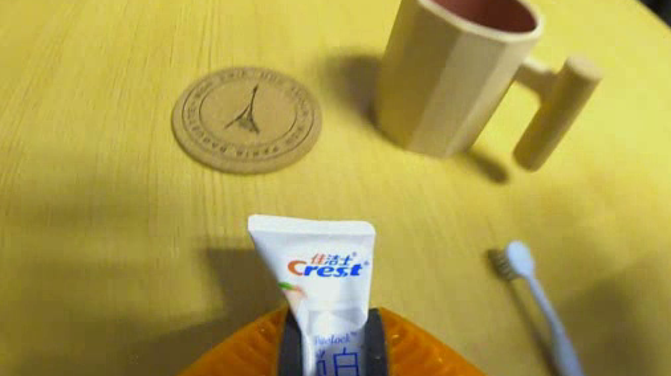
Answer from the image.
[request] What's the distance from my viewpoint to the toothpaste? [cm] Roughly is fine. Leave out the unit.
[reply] 13
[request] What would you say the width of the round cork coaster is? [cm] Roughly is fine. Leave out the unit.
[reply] 9
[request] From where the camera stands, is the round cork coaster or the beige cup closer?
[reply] beige cup
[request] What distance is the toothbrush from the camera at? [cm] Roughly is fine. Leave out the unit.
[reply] 21
